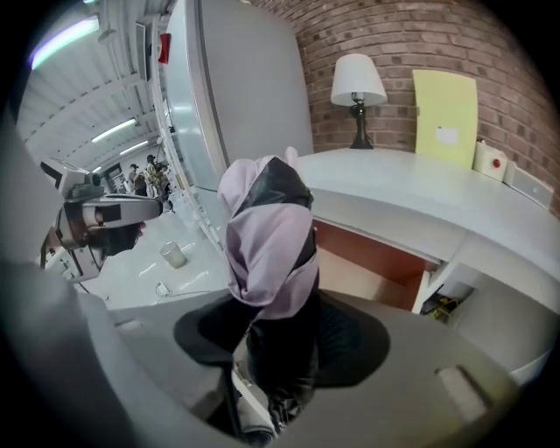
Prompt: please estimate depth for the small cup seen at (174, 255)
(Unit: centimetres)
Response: 98.8

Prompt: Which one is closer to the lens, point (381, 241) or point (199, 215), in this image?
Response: point (381, 241)

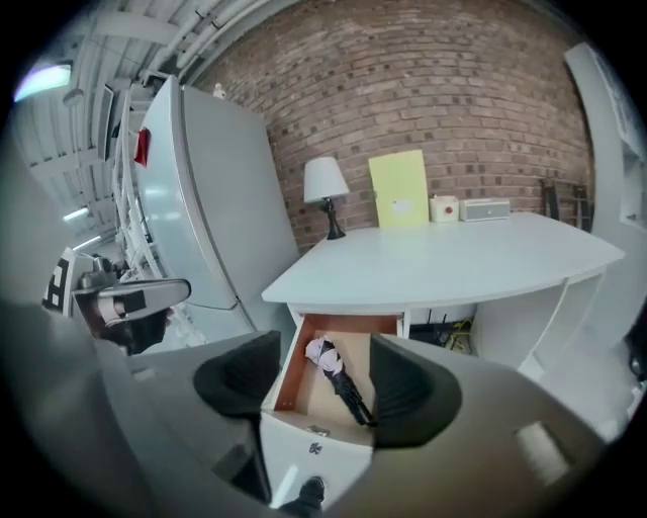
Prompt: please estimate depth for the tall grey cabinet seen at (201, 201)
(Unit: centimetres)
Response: 36.8

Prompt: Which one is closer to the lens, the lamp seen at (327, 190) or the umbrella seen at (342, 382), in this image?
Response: umbrella

